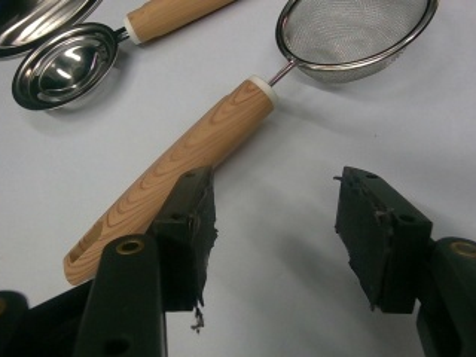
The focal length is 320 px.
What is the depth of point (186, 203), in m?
0.080
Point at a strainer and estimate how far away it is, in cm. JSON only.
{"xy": [342, 37], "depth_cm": 17.5}
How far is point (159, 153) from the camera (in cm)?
17.3
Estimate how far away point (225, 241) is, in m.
0.145
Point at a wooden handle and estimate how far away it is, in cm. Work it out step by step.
Pixel: (228, 122)
Edge pixels: (66, 272), (268, 86)
Apparent size = √((268 - 66)² + (272 - 86)²) = 275 px
True size ≈ 11.9 cm
Depth = focal length × true size / apparent size = 320 × 11.9 / 275 = 13.8 cm
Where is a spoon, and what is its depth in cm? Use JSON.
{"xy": [67, 66], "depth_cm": 20.8}
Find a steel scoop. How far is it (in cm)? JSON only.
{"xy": [8, 26], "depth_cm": 25.8}
